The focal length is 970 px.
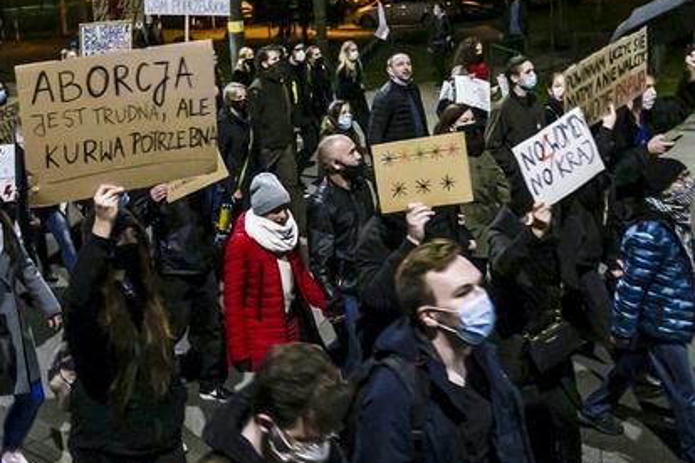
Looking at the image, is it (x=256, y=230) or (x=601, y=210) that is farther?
(x=601, y=210)

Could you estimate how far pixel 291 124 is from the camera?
11813mm

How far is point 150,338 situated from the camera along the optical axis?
4311mm

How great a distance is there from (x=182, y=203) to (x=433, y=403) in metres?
4.19

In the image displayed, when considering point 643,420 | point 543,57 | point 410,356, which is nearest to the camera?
point 410,356

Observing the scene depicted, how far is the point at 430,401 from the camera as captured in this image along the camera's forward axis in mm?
3245

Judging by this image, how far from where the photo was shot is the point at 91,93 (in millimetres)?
4456

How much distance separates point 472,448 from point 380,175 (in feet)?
9.69

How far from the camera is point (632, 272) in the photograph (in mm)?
5658

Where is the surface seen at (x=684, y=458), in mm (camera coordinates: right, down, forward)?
(2035, 1375, 5937)

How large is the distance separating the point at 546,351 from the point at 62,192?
251cm

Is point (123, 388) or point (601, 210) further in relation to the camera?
point (601, 210)

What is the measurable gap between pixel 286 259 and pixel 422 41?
91.1ft

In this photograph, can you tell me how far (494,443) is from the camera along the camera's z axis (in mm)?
3419

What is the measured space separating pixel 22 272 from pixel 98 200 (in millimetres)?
2015

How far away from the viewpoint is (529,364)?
5017 mm

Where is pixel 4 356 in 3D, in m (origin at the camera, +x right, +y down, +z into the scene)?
(-1.90, 0.69, 5.33)

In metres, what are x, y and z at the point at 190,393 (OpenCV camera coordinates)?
(-1.18, 1.21, 7.24)

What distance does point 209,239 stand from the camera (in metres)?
7.99

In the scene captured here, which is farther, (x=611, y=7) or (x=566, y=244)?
(x=611, y=7)

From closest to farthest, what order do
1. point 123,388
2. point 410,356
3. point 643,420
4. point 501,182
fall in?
point 410,356 < point 123,388 < point 643,420 < point 501,182

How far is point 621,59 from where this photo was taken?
720 centimetres

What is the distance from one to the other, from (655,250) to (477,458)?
2.72 m
